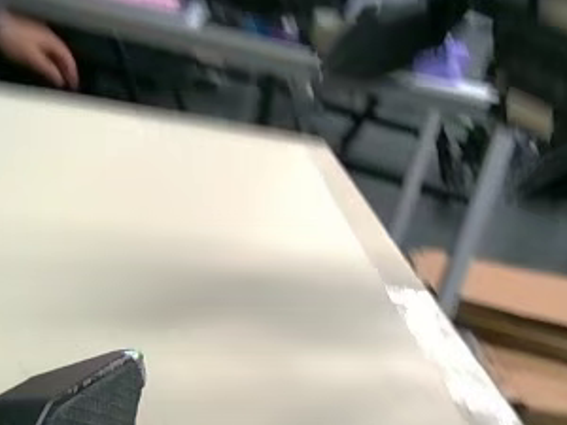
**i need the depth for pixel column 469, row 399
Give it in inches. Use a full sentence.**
The z-distance from the camera to pixel column 469, row 399 is 12.8 in.

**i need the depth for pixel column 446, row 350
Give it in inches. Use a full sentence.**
The z-distance from the camera to pixel column 446, row 350 is 14.3 in.

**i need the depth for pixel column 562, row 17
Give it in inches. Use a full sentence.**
The z-distance from the camera to pixel column 562, row 17 is 9.8 in.

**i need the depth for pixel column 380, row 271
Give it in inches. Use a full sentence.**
The z-distance from the camera to pixel column 380, row 271 is 17.6 in.

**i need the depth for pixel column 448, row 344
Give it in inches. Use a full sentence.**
The z-distance from the camera to pixel column 448, row 344 is 14.6 in.

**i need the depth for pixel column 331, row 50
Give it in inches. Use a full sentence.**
The z-distance from the camera to pixel column 331, row 50 is 10.0 in.

